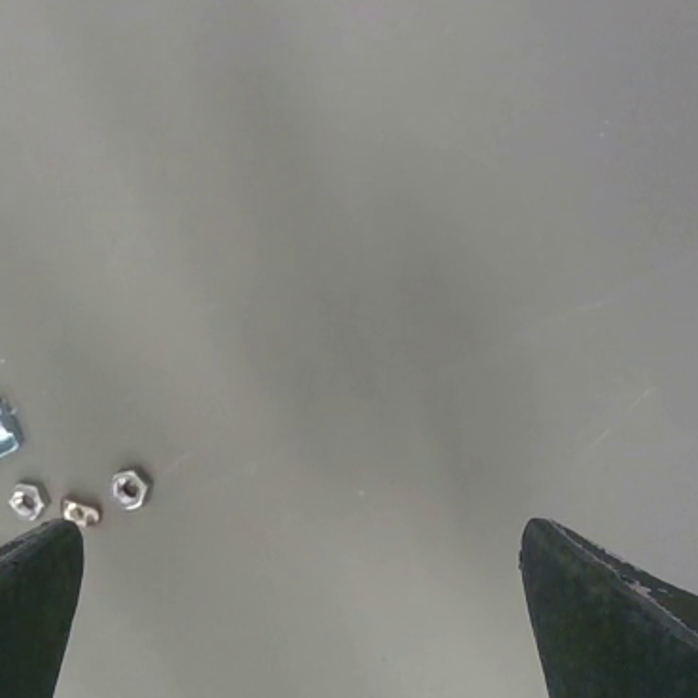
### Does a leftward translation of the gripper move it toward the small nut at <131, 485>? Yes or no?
Yes.

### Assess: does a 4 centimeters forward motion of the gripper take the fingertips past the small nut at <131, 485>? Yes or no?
No.

